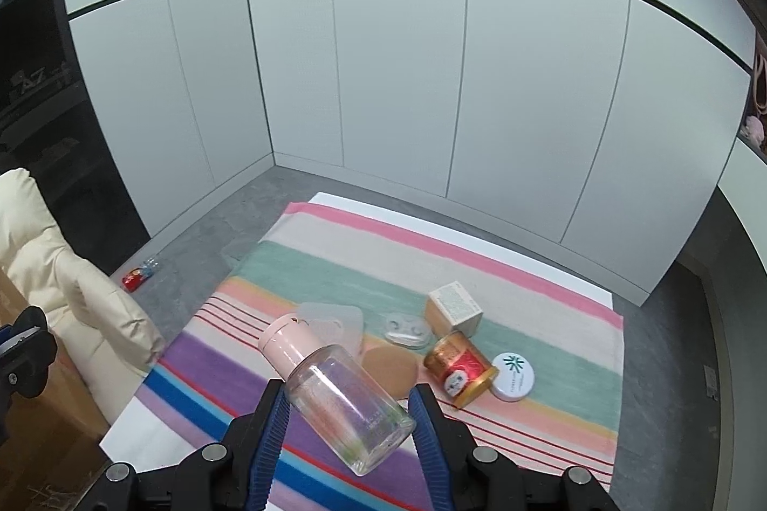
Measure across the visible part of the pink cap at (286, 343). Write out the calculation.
Real size ≈ 1.9 cm
Opposite edges: (268, 360), (308, 325)
Size in pixels = √((308 - 268)² + (360 - 325)²) = 53 px
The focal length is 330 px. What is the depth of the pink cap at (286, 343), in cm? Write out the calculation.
Depth = focal length · real size / size in pixels = 330 · 1.9 / 53 = 11.8 cm
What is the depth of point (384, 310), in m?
0.41
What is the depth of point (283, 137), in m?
1.42
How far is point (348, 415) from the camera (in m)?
0.10
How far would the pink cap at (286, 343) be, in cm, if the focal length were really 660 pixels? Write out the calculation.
Depth = focal length · real size / size in pixels = 660 · 1.9 / 53 = 23.7 cm
